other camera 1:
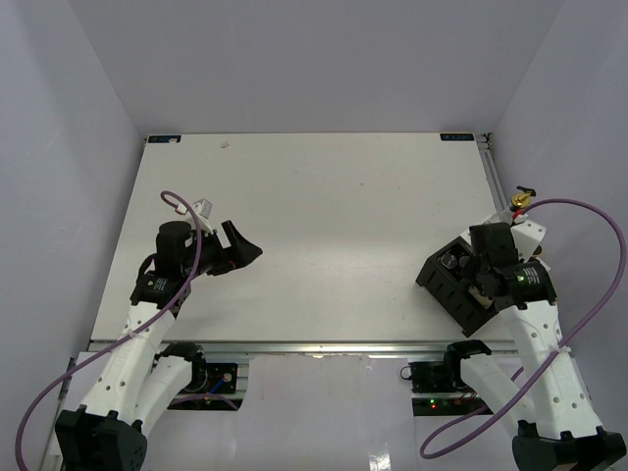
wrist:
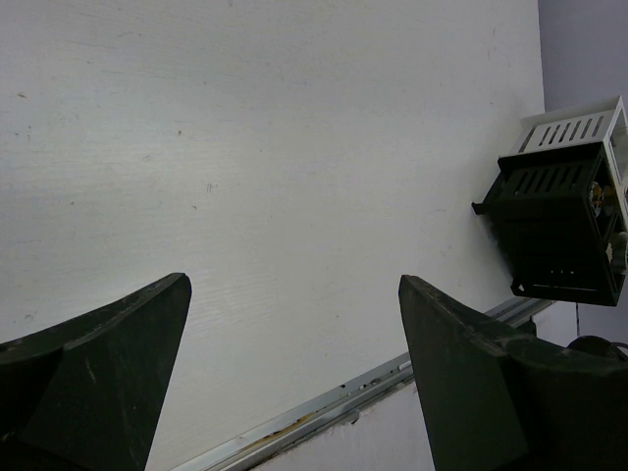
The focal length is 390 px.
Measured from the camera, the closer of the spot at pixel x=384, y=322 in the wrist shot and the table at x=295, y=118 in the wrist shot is the table at x=295, y=118 in the wrist shot.
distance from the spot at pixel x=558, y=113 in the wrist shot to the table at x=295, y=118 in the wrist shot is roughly 465 mm
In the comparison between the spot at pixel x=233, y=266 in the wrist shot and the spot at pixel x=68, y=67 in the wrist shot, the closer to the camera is the spot at pixel x=68, y=67 in the wrist shot.
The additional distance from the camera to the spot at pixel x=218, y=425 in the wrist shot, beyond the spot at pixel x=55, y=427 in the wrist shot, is 231 mm.
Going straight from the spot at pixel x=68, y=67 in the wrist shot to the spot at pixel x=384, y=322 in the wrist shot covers 356 mm.
